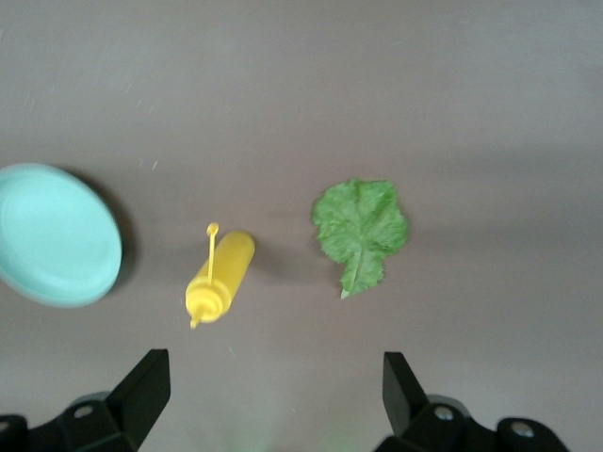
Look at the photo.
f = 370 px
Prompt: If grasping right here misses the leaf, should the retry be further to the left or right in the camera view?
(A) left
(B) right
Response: B

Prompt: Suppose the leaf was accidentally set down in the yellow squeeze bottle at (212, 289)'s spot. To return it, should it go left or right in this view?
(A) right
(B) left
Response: A

